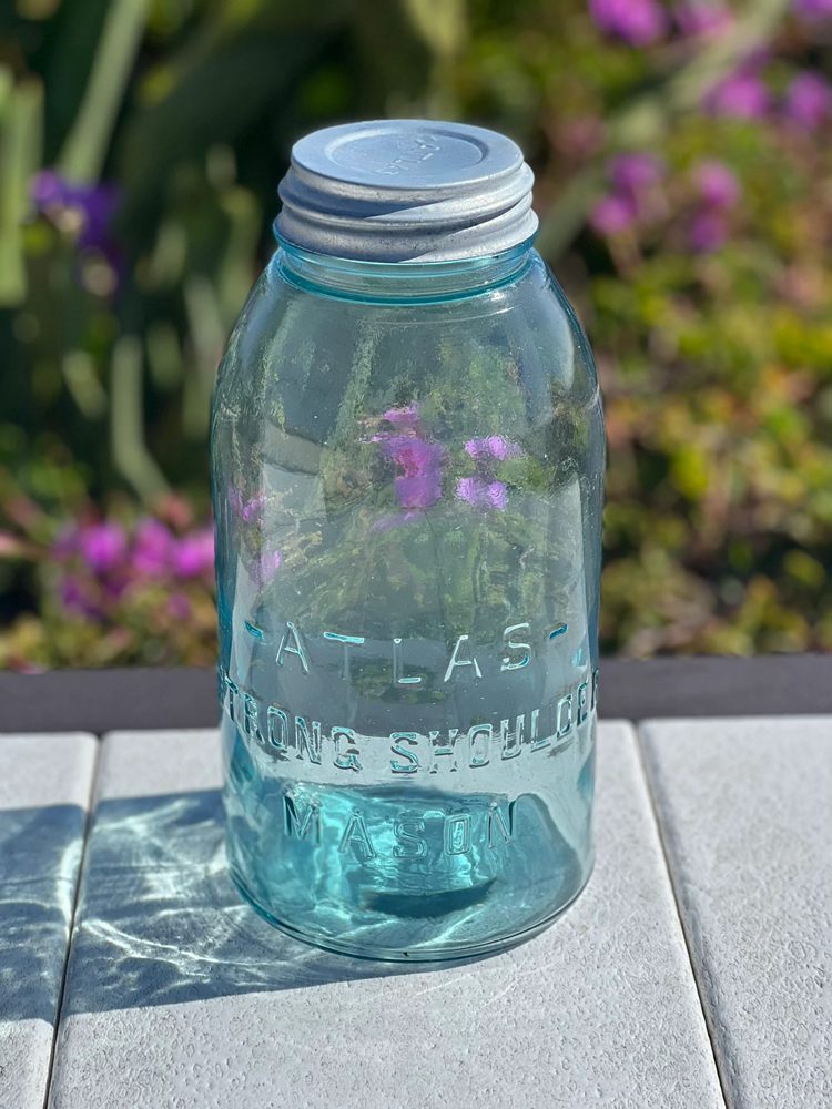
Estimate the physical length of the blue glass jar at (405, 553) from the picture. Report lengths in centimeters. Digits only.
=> 25.6
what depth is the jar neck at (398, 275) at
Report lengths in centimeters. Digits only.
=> 67.3
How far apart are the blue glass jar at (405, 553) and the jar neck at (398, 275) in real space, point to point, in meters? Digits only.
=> 0.107
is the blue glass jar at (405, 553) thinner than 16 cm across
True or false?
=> true
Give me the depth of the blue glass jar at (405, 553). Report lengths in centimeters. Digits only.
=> 74.8
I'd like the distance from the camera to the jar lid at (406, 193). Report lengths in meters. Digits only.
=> 0.660
